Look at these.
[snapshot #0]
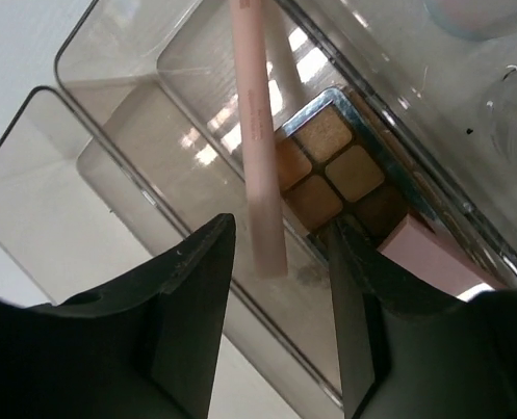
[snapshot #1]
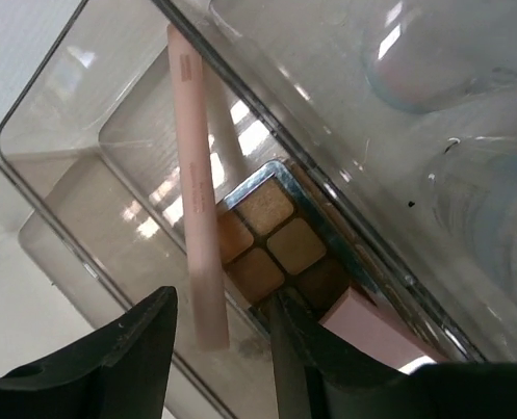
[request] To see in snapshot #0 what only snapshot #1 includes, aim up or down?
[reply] up
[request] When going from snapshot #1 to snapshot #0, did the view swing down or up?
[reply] down
